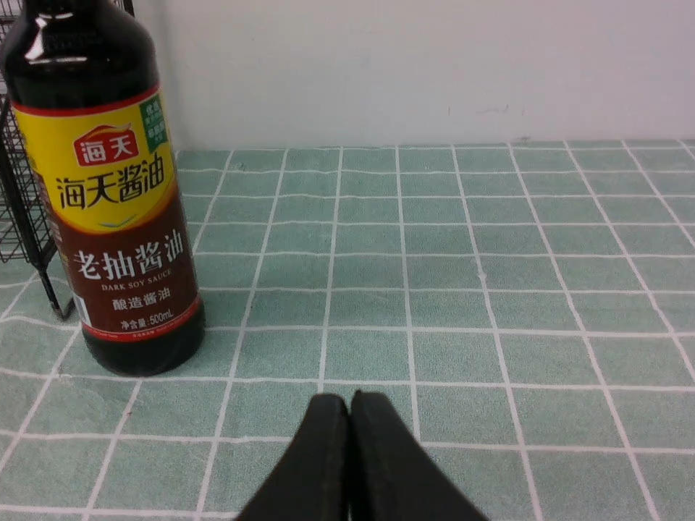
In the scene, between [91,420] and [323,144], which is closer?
[91,420]

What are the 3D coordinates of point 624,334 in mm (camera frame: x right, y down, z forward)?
(159, 43, 383)

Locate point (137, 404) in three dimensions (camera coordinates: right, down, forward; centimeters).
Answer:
(-10.9, 7.5, 33.9)

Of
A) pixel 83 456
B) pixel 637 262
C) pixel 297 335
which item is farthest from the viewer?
pixel 637 262

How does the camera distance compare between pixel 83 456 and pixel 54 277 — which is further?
pixel 54 277

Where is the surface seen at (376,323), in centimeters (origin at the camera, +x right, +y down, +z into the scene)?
(1.8, 3.8, 39.3)

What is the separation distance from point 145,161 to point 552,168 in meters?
0.380

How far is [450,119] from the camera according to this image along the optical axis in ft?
1.935

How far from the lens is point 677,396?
0.344m

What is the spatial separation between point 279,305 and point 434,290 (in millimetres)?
99

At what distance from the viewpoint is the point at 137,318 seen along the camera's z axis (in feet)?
1.054

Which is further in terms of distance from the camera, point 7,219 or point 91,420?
point 7,219

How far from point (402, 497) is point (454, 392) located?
0.901ft

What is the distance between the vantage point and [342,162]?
1.872ft

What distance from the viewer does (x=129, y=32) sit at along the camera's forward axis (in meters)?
0.257

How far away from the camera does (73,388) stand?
348 millimetres

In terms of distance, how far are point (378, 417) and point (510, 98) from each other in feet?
1.712

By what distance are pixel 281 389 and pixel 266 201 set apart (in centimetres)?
20.4

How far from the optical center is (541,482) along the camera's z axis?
30.0 centimetres

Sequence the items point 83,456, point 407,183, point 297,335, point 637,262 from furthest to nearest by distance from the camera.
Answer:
point 407,183 > point 637,262 > point 297,335 > point 83,456

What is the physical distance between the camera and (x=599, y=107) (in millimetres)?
583

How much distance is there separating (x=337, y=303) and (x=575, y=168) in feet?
0.879

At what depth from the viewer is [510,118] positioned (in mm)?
590
